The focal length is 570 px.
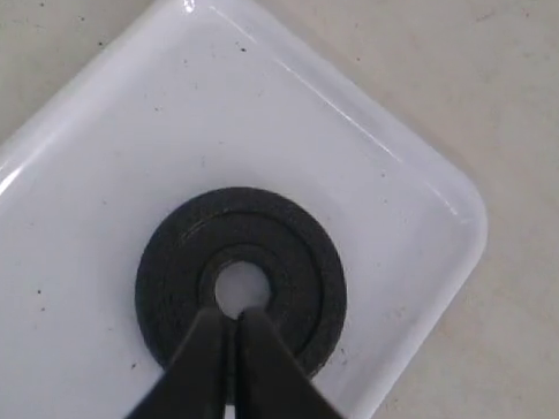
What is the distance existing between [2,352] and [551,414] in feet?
0.804

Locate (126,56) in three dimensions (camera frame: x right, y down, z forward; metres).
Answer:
(-0.074, -0.073, 0.268)

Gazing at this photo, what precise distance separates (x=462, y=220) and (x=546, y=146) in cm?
6.7

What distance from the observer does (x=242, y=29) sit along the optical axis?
28.6 cm

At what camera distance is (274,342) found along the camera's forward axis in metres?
0.100

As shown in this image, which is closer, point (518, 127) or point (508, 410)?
point (508, 410)

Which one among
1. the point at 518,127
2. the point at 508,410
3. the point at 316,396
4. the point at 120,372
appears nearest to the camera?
the point at 316,396

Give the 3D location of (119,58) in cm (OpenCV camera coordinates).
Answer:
(-7.7, -7.3, 26.7)

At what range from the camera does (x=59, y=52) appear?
0.878 ft

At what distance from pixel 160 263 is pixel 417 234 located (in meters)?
0.124

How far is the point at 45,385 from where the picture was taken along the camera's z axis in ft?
0.765

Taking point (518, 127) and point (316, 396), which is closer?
point (316, 396)

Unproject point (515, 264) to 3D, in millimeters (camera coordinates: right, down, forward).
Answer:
(114, 26, 288)

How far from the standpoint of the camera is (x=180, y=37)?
10.99 inches

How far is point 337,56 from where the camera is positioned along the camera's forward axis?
0.967 feet

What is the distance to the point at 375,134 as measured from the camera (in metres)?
0.285

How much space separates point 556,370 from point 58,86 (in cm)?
26.9

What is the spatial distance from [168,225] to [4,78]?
0.107 metres

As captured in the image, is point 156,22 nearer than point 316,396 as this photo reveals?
No

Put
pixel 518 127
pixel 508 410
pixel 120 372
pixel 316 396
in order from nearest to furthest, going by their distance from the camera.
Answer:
pixel 316 396 → pixel 120 372 → pixel 508 410 → pixel 518 127

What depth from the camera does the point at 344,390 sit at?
10.11 inches

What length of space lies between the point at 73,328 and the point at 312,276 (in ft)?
0.347

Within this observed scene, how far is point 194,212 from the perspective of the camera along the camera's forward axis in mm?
247
